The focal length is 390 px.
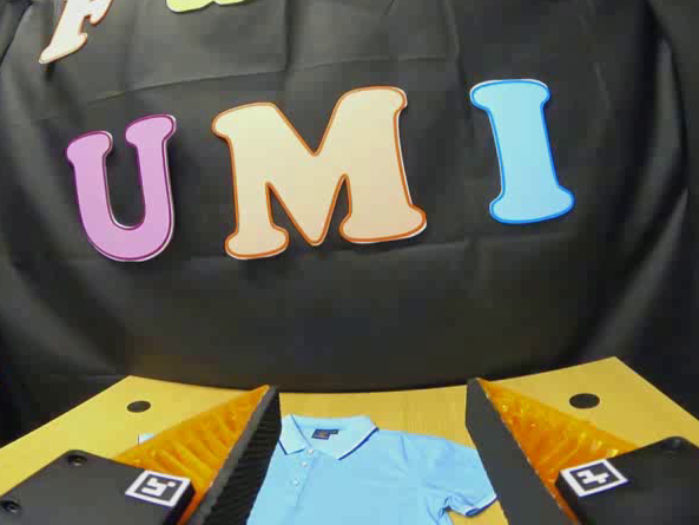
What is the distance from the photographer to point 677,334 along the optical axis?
0.662 metres

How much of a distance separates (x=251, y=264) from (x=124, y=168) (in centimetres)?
33.9

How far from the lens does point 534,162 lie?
621mm

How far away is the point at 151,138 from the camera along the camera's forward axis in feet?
2.018

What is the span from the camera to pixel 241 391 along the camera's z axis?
72.7 cm

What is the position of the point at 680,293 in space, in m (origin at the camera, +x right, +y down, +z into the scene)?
(0.777, 0.113, 0.640)

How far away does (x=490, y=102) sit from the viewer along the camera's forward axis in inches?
24.29

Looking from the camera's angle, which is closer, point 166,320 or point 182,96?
point 182,96

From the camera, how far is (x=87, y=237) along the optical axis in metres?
0.637

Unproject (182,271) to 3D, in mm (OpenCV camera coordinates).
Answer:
(-317, 27, 670)

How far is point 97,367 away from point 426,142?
0.897 m

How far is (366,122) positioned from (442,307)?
0.400 m

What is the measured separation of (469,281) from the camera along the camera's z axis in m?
0.653

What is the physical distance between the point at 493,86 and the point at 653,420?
0.737m

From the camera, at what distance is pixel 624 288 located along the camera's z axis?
65.9 cm

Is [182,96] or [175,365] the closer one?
[182,96]

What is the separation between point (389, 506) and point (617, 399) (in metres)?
0.424

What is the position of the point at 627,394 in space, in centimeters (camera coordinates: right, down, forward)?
(47.3, 28.0, 49.0)

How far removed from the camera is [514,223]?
634 millimetres

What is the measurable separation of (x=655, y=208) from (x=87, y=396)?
139.7 cm
